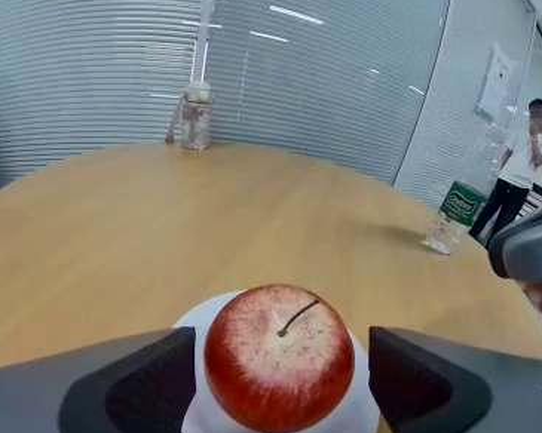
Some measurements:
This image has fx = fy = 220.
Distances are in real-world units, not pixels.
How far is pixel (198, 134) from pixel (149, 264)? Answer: Approx. 18.9 inches.
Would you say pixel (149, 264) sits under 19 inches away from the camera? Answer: Yes.
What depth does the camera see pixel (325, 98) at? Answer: Approx. 33.8 inches.
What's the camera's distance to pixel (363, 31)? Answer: Approx. 29.1 inches.
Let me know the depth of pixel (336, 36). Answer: Approx. 28.9 inches.
